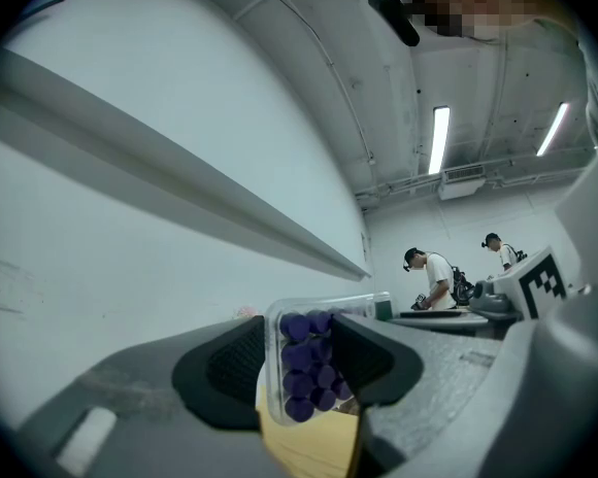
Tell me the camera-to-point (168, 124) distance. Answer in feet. The estimated depth of point (168, 124) from the camera is 1 ft.
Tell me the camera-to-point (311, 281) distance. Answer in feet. The estimated depth of point (311, 281) from the camera is 4 ft.
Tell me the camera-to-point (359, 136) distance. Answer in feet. The estimated depth of point (359, 136) from the camera is 6 ft.
